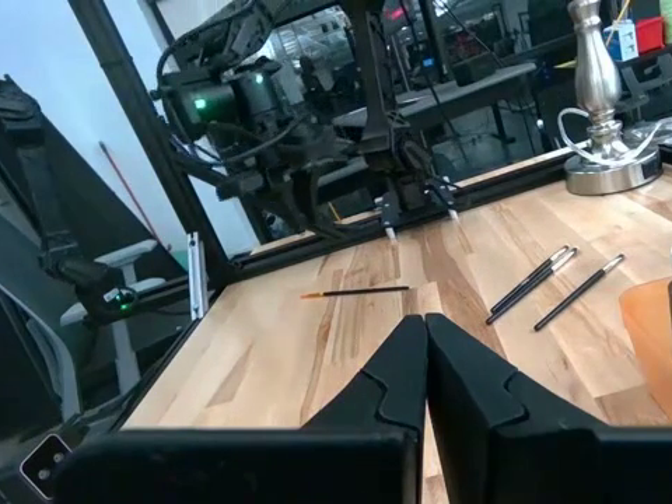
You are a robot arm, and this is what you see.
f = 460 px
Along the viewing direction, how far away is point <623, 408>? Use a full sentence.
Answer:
Point <623, 408> is at a depth of 0.27 meters.
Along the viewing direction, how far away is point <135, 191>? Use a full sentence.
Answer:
Point <135, 191> is at a depth of 3.49 meters.
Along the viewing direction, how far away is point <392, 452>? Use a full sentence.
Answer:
Point <392, 452> is at a depth of 0.03 meters.
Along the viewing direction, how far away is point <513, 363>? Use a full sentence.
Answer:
Point <513, 363> is at a depth of 0.36 meters.
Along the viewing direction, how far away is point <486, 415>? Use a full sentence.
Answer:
Point <486, 415> is at a depth of 0.06 meters.
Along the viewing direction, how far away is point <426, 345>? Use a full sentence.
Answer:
Point <426, 345> is at a depth of 0.08 meters.
